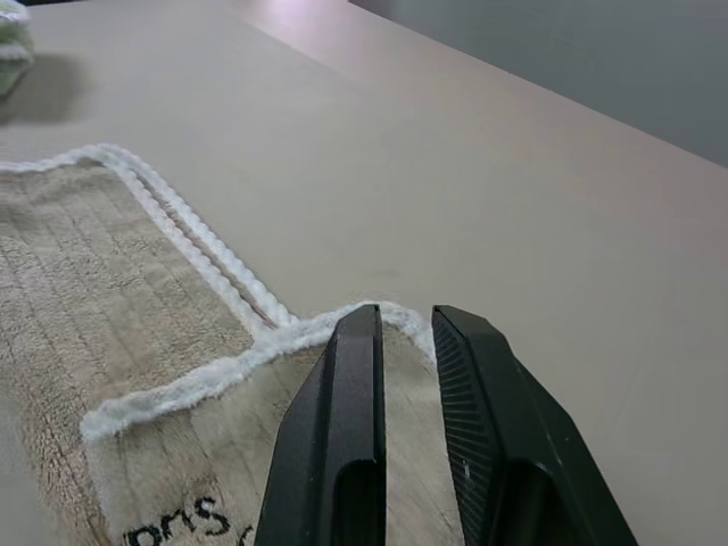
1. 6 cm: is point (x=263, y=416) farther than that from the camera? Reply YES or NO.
YES
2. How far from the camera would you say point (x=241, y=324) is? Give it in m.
approx. 0.189 m
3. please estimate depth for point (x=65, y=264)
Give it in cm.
approx. 20.4 cm
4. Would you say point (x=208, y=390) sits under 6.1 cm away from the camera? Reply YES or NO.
NO
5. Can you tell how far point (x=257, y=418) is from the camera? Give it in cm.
approx. 13.9 cm
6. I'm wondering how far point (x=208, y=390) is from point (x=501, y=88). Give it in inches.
approx. 16.6 in
